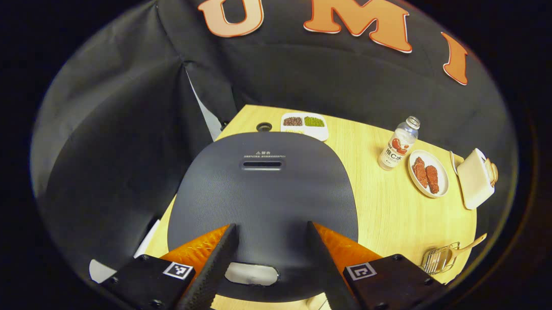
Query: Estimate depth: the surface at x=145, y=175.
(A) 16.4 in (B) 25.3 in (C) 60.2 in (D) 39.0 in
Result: B
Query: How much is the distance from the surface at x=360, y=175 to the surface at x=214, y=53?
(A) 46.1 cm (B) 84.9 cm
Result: B
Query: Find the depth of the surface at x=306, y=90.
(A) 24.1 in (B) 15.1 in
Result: A
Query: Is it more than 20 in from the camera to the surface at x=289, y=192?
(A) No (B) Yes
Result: A
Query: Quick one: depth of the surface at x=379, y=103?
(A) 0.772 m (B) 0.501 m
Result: B
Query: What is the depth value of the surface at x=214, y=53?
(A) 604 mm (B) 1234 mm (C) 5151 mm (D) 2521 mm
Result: A
